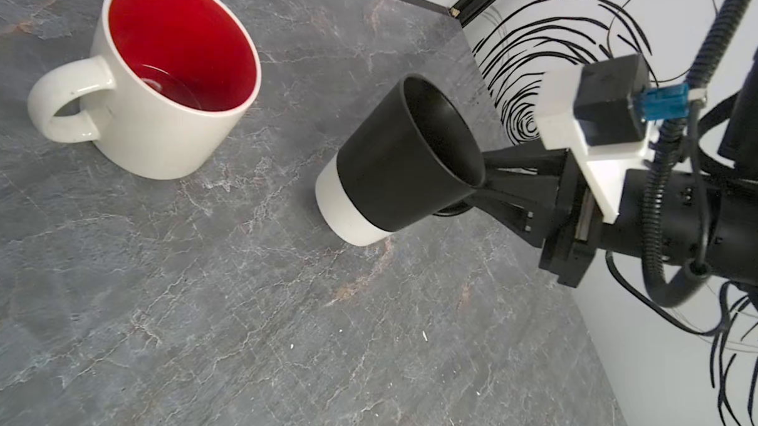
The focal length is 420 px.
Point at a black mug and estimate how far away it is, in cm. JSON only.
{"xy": [404, 167], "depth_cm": 26.4}
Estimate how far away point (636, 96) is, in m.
0.196
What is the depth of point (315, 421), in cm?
28.9
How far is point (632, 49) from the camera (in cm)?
56.9
